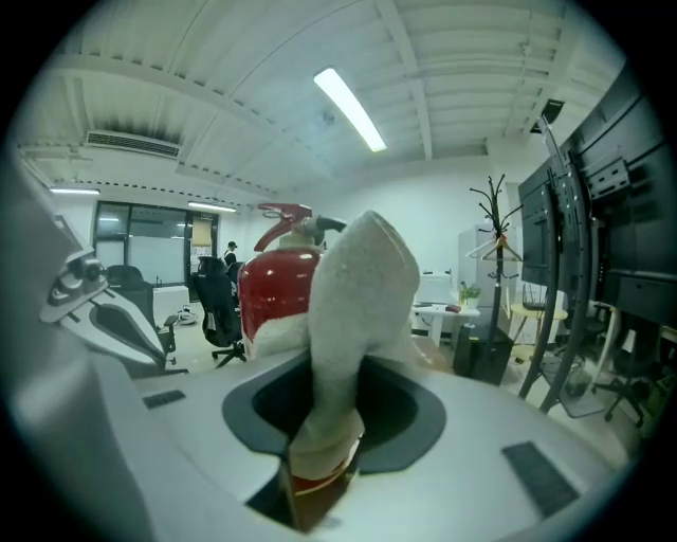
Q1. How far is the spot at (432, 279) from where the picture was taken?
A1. Approx. 4.1 ft

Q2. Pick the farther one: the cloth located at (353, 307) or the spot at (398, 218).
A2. The spot at (398, 218)

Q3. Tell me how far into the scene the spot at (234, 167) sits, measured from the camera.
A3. Approx. 7.9 ft

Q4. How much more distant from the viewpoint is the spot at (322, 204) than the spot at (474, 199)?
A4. Approx. 4.4 ft

